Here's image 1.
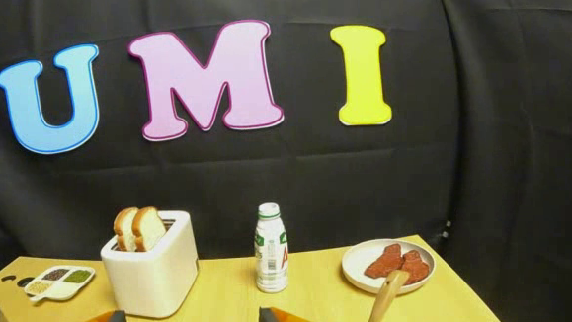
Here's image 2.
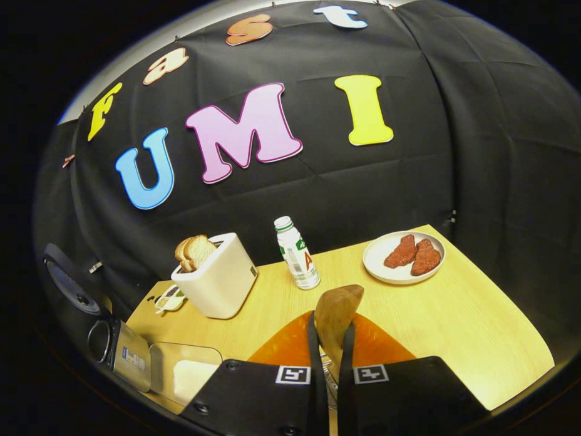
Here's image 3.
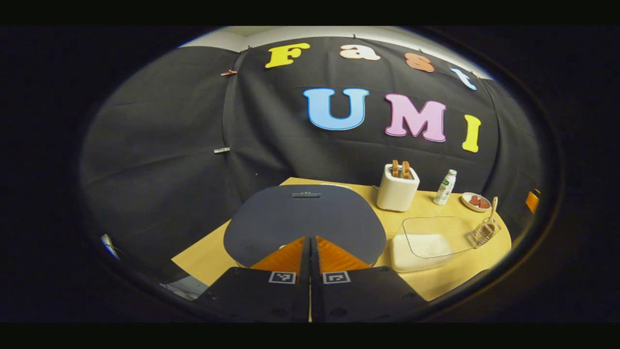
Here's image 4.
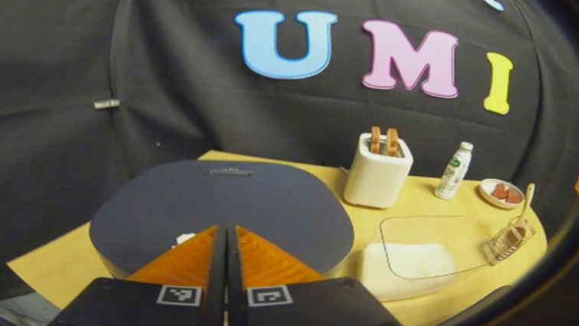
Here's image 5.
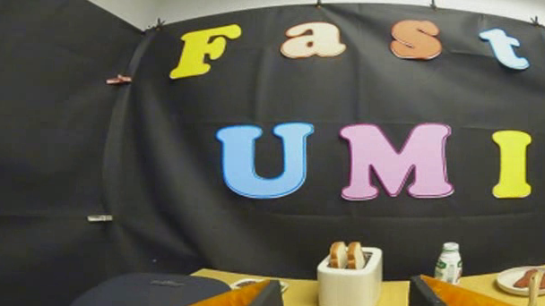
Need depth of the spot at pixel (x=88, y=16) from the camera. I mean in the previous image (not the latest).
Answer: roughly 19.4 inches
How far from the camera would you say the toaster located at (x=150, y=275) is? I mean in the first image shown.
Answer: roughly 18.4 inches
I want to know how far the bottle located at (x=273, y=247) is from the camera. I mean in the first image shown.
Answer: roughly 22.4 inches
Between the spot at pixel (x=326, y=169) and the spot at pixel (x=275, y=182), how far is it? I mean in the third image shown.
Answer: roughly 13.4 inches
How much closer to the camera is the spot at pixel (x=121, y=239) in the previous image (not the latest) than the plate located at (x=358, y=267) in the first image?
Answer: 20.2 inches
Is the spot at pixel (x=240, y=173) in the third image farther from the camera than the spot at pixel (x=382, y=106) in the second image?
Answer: yes
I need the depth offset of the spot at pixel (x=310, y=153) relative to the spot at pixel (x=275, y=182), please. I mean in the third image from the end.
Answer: roughly -5.6 inches
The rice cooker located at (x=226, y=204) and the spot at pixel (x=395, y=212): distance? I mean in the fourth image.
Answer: roughly 19.0 inches
